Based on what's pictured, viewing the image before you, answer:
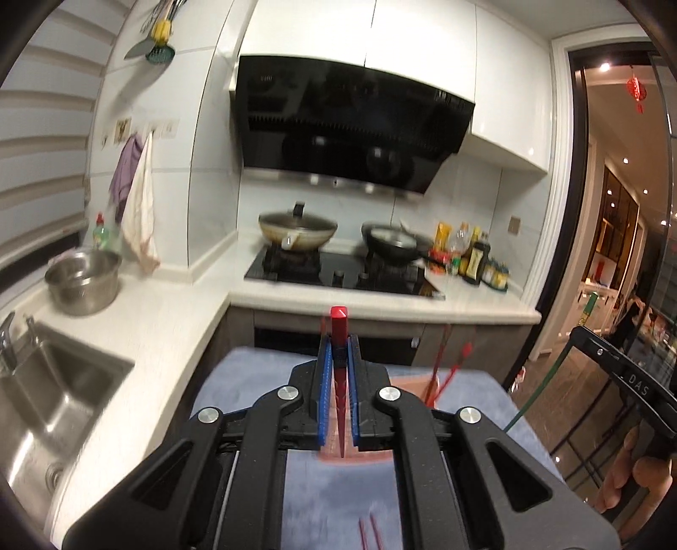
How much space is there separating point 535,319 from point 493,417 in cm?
77.0

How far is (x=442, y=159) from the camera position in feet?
3.35

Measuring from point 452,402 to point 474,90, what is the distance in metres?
1.11

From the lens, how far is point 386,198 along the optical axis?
4.255 feet

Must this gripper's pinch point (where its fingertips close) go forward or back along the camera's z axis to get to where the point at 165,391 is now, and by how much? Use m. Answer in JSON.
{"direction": "forward", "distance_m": 0.224}

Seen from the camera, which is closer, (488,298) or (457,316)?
(457,316)

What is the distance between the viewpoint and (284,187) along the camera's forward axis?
4.008 ft

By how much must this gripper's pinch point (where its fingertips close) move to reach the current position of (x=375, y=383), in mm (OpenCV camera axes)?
(13, 3, -46)

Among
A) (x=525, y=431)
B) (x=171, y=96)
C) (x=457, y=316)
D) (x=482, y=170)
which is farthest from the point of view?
(x=482, y=170)

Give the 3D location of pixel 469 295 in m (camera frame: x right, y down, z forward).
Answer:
(0.584, 0.095, 1.063)

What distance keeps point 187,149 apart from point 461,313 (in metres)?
1.06

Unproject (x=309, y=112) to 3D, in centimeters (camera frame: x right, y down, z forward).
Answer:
(-10.8, -59.2, 81.4)

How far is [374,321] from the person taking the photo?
0.86 m

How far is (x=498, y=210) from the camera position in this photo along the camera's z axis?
1.34 metres

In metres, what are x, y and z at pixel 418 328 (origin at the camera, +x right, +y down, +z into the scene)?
(0.285, 0.195, 0.896)

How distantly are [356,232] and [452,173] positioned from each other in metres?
0.64

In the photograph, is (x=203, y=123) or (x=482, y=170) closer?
(x=203, y=123)

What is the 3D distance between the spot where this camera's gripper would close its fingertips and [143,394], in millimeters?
440

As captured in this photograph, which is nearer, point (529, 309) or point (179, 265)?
point (179, 265)

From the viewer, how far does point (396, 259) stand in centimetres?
105.2

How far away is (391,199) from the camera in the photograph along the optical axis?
4.266ft

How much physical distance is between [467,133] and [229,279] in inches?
42.07

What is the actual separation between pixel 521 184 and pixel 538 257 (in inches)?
17.24

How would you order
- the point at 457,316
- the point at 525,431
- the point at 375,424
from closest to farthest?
1. the point at 375,424
2. the point at 525,431
3. the point at 457,316

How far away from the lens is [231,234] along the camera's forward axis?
1173mm

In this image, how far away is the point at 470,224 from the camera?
1389mm

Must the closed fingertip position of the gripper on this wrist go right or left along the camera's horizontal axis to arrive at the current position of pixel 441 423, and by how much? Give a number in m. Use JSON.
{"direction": "right", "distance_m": 0.032}
